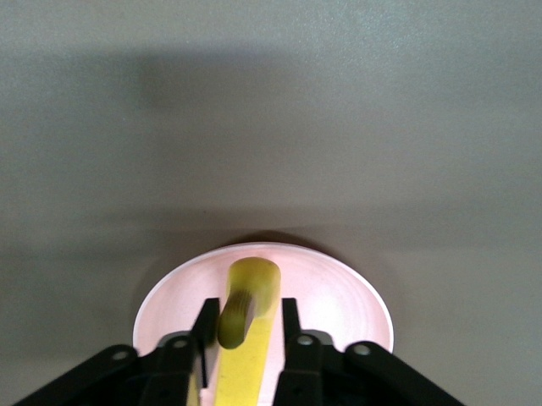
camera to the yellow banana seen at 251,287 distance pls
0.171m
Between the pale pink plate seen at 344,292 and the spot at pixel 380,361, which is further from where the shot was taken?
the pale pink plate seen at 344,292
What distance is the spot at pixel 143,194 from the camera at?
0.224m
